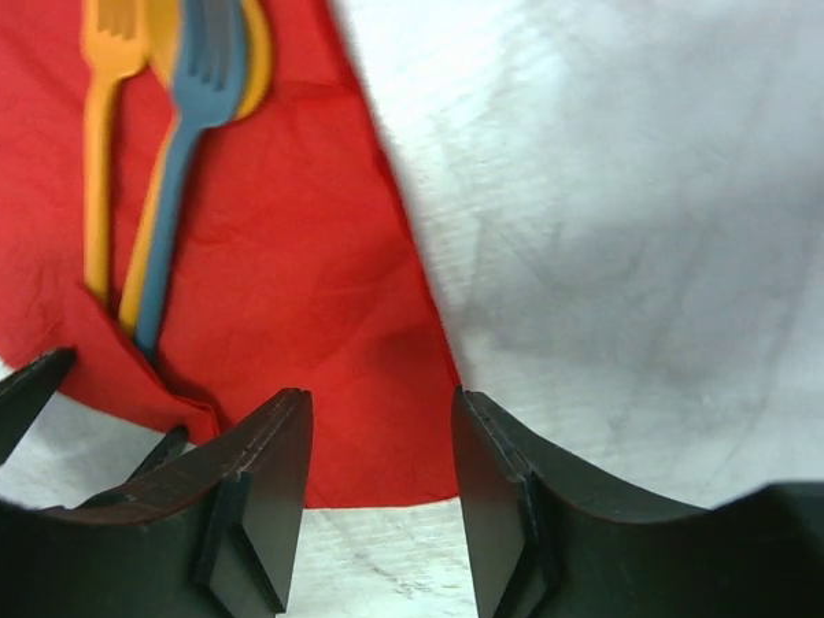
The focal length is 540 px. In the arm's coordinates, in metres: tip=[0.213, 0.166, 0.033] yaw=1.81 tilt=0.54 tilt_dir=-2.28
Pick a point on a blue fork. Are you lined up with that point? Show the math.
Blue fork: pixel (210, 76)
Where the gripper would land: (404, 346)
Offset right in the picture ≈ -0.058 m
Offset up in the picture ≈ 0.080 m
Picture right, in the arm's axes = (cos(yaw), sin(yaw)) = (cos(1.81), sin(1.81)) = (-0.237, 0.972)
Picture up, in the arm's axes = (-sin(yaw), cos(yaw)) = (-0.972, -0.237)
Move = offset right × picture right + offset up × picture up = -0.058 × (-0.237, 0.972) + 0.080 × (-0.972, -0.237) = (-0.064, -0.075) m
Target = tip + move = (0.213, 0.166) + (-0.064, -0.075) = (0.149, 0.091) m
Distance to move = √((-0.064)² + (-0.075)²) = 0.099 m
Lined up (within 0.02 m)? 0.099 ≥ 0.02, so no
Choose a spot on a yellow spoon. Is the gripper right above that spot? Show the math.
Yellow spoon: pixel (161, 26)
Where the gripper would land: (404, 346)
Offset right in the picture ≈ -0.075 m
Offset up in the picture ≈ 0.093 m
Picture right, in the arm's axes = (cos(yaw), sin(yaw)) = (cos(1.81), sin(1.81)) = (-0.237, 0.972)
Picture up, in the arm's axes = (-sin(yaw), cos(yaw)) = (-0.972, -0.237)
Move = offset right × picture right + offset up × picture up = -0.075 × (-0.237, 0.972) + 0.093 × (-0.972, -0.237) = (-0.073, -0.095) m
Target = tip + move = (0.213, 0.166) + (-0.073, -0.095) = (0.140, 0.071) m
Distance to move = √((-0.073)² + (-0.095)²) = 0.120 m
Lined up (within 0.02 m)? 0.120 ≥ 0.02, so no
